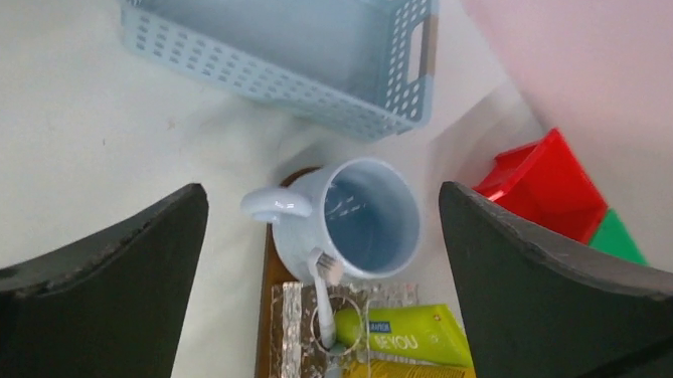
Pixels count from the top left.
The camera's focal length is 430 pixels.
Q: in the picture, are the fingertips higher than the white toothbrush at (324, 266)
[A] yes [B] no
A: [A] yes
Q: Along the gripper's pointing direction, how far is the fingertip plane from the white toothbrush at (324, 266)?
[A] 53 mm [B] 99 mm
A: [A] 53 mm
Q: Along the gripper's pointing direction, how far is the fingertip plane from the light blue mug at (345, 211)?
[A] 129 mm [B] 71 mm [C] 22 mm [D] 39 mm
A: [A] 129 mm
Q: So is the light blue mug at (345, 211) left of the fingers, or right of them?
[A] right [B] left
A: [A] right
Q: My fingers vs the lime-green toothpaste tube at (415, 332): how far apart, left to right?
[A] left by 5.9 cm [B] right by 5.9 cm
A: [B] right by 5.9 cm
